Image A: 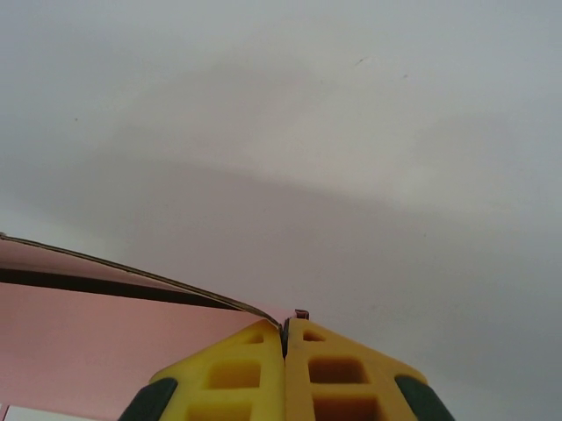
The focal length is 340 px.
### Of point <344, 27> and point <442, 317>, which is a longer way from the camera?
Point <344, 27>.

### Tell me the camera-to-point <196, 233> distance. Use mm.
241 mm.

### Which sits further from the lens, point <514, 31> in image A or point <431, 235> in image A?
Point <514, 31> in image A.

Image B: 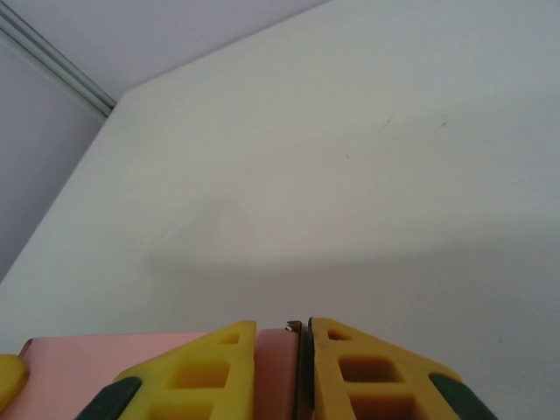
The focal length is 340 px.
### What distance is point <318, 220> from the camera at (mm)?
235 mm.

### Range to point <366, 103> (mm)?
273 mm.

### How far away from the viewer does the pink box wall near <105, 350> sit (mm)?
127 mm.

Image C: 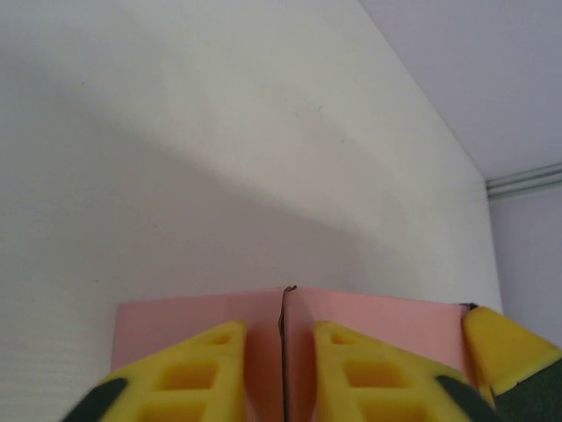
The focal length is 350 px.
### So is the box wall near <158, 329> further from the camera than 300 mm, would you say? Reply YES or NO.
NO.

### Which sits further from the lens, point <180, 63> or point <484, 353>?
Point <180, 63>.

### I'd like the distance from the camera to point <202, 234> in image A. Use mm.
240 mm.

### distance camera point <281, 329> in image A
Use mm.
85 mm.

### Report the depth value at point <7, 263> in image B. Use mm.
540 mm.

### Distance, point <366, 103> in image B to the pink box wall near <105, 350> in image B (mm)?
241 mm.

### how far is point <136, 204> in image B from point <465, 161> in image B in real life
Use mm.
328 mm.

